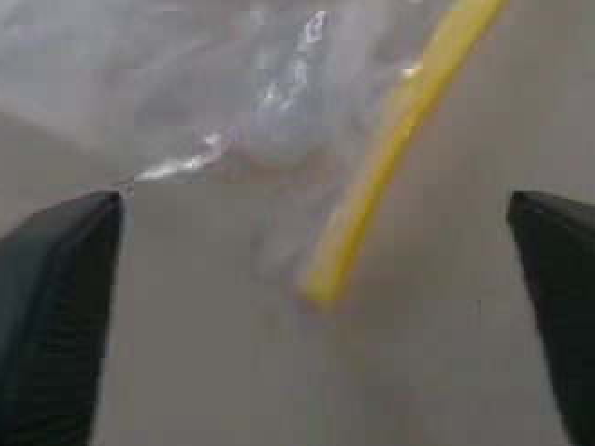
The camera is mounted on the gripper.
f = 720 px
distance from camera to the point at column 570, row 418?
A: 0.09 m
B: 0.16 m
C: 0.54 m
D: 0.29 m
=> A
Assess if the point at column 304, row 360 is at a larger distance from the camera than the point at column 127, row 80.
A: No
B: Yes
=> A
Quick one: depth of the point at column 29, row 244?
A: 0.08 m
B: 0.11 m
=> A
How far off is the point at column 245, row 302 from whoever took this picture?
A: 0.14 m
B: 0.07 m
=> A
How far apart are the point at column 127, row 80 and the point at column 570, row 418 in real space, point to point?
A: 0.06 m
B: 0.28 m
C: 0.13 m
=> C
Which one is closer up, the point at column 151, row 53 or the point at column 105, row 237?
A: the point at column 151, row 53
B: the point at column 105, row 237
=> B
